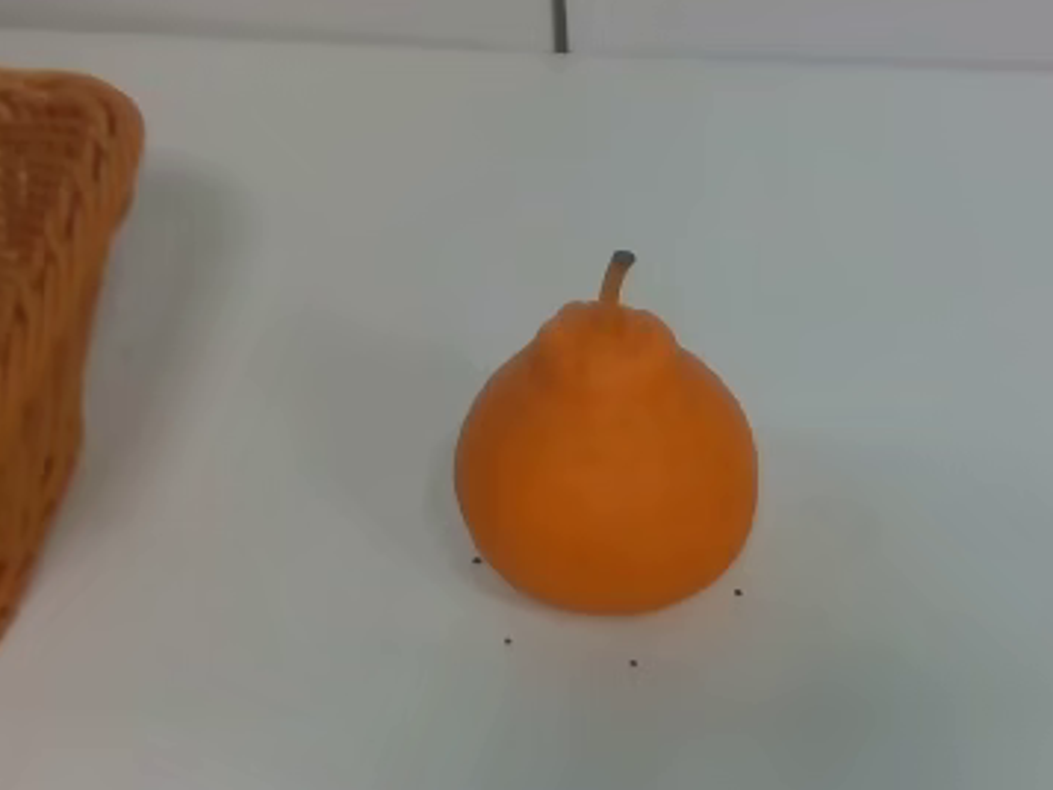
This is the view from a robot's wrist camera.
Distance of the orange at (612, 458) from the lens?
Its depth is about 46.0 centimetres.

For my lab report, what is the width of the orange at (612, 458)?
About 8.3 centimetres.

